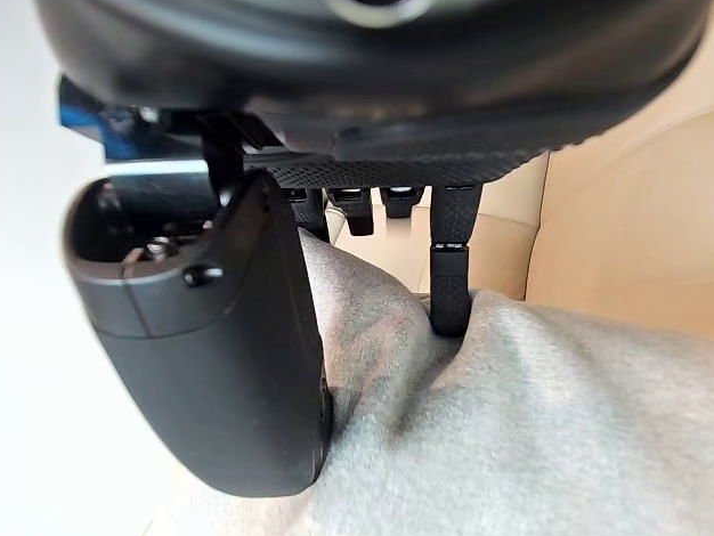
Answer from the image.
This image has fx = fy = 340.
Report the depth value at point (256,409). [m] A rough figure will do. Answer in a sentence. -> The distance between the lens and point (256,409) is 0.06 metres.
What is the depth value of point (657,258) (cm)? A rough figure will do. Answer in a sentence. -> Looking through the camera, point (657,258) is about 32 centimetres away.
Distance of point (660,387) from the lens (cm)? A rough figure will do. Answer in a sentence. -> The z-distance from the camera to point (660,387) is 9 centimetres.
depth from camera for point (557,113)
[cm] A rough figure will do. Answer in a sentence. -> Point (557,113) is at a depth of 5 centimetres.
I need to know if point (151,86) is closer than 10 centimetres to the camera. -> Yes.
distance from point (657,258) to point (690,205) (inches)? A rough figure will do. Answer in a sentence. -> Measured point to point, point (657,258) and point (690,205) are 2 inches apart.
